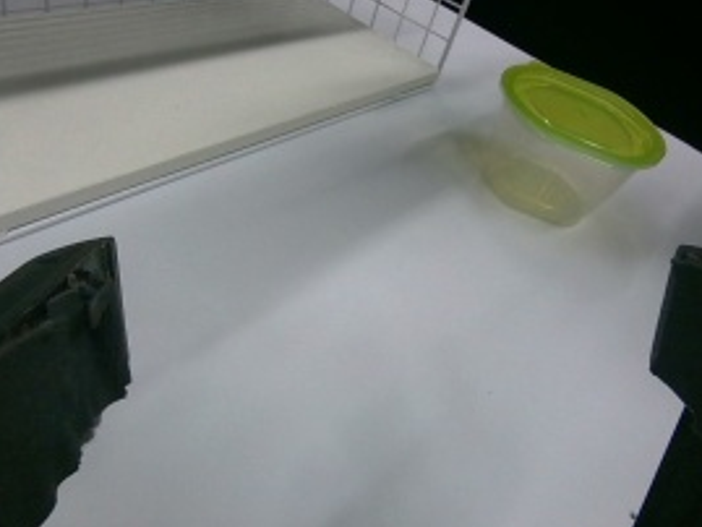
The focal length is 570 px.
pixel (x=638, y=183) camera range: 432 mm
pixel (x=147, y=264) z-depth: 239 mm
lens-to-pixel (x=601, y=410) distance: 254 mm
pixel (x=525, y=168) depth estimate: 333 mm
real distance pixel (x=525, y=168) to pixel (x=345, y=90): 128 mm
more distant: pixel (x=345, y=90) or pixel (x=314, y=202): pixel (x=345, y=90)
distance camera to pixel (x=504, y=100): 330 mm
